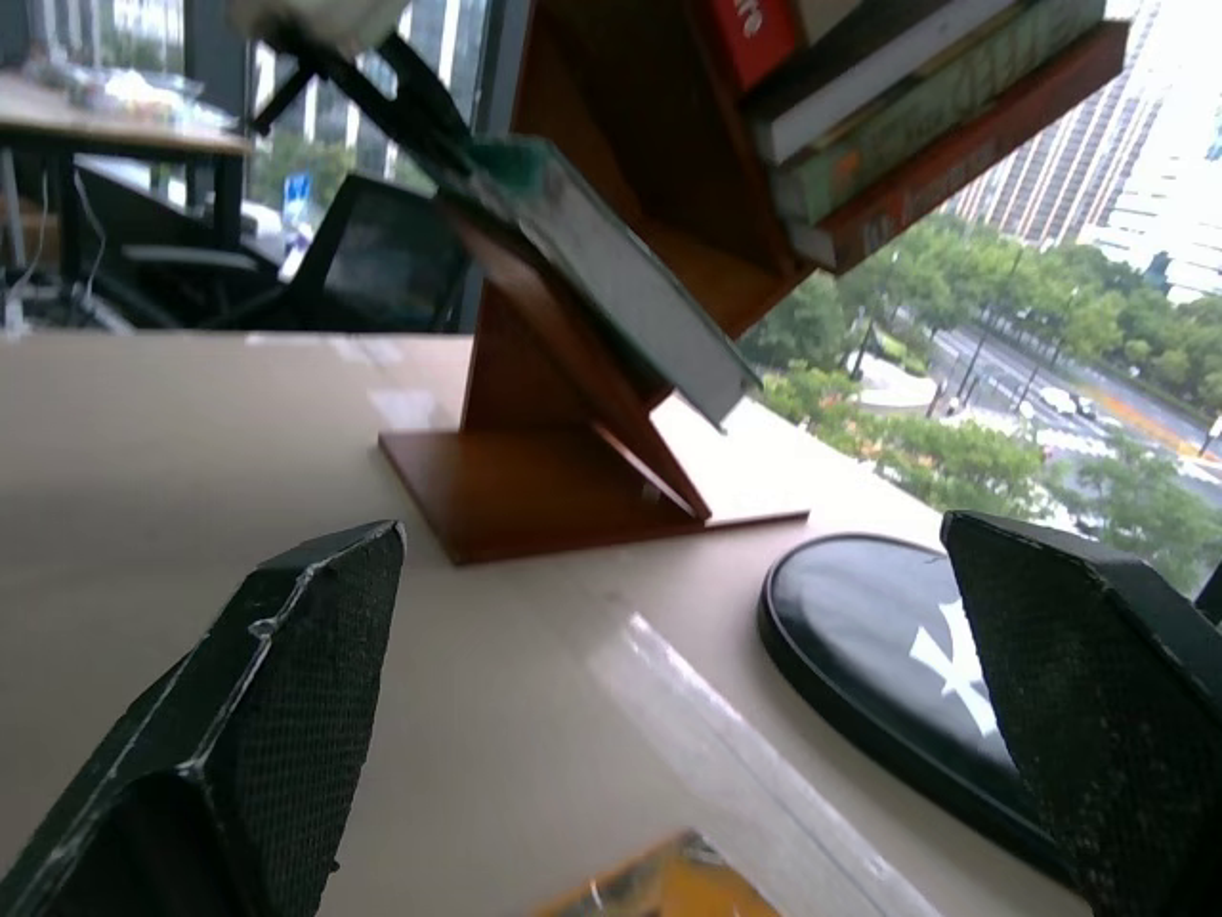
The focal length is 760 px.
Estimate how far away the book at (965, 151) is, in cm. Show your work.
True span ≈ 19.0 cm
Edges: (806, 253), (1124, 52)
Apparent span = √((1124 − 806)² + (253 − 52)²) = 376 px
Distance from the camera = focal length × true span ÷ apparent span = 760 × 19.0 ÷ 376 = 38.4 cm
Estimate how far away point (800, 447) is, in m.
0.670
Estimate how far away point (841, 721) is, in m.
0.339
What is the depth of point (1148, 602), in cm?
6.9
